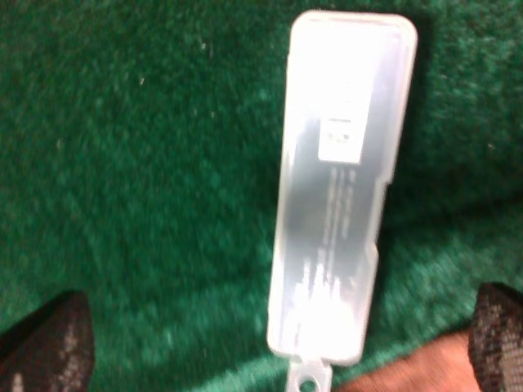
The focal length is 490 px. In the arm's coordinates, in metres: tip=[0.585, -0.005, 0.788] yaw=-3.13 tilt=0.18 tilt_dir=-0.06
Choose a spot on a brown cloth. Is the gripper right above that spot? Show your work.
Brown cloth: pixel (408, 372)
Where the gripper would land: (299, 231)
Error right in the picture ≈ 0.042 m
Error up in the picture ≈ -0.061 m
Picture right, in the arm's axes = (cos(yaw), sin(yaw)) = (cos(-3.13), sin(-3.13)) = (-1.000, -0.012)
Picture up, in the arm's axes = (-sin(yaw), cos(yaw)) = (0.012, -1.000)
Move = error right * picture right + error up * picture up = 0.042 * (-1.000, -0.012) + (-0.061) * (0.012, -1.000) = (-0.043, 0.060) m
Goal = tip + move = (0.585, -0.005) + (-0.043, 0.060) = (0.542, 0.055) m
Length of the move = sqrt((-0.043)^2 + 0.060^2) = 0.074 m
Lined up (within 0.02 m)? 0.074 >= 0.02, so no
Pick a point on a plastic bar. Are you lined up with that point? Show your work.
Plastic bar: pixel (342, 180)
Where the gripper would land: (299, 231)
Error right in the picture ≈ 0.013 m
Error up in the picture ≈ 0.019 m
Picture right, in the arm's axes = (cos(yaw), sin(yaw)) = (cos(-3.13), sin(-3.13)) = (-1.000, -0.012)
Picture up, in the arm's axes = (-sin(yaw), cos(yaw)) = (0.012, -1.000)
Move = error right * picture right + error up * picture up = 0.013 * (-1.000, -0.012) + 0.019 * (0.012, -1.000) = (-0.013, -0.019) m
Goal = tip + move = (0.585, -0.005) + (-0.013, -0.019) = (0.572, -0.024) m
Length of the move = sqrt((-0.013)^2 + (-0.019)^2) = 0.023 m
Lined up (within 0.02 m)? 0.023 >= 0.02, so no
